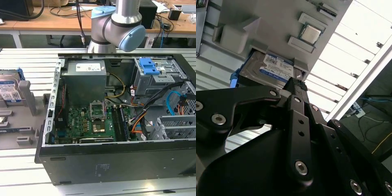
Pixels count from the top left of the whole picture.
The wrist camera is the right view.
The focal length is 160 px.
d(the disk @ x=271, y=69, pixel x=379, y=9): 0.239 m
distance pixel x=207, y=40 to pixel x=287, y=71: 0.198 m
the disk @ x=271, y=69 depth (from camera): 0.271 m
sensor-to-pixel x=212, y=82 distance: 0.395 m
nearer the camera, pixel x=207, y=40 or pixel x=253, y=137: pixel x=207, y=40
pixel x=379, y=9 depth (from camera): 0.314 m
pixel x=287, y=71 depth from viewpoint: 0.293 m
